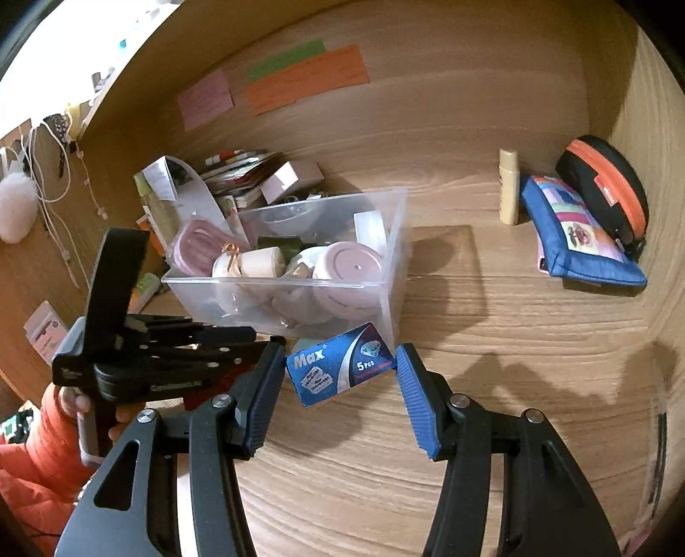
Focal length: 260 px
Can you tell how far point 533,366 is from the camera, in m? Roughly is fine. It's about 0.16 m away.
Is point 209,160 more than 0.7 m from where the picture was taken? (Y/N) N
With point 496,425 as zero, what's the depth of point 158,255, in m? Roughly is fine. It's 0.41 m deeper.
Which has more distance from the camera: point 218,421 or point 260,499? My answer is point 260,499.
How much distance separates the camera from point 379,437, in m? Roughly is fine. The depth is 0.16 m.
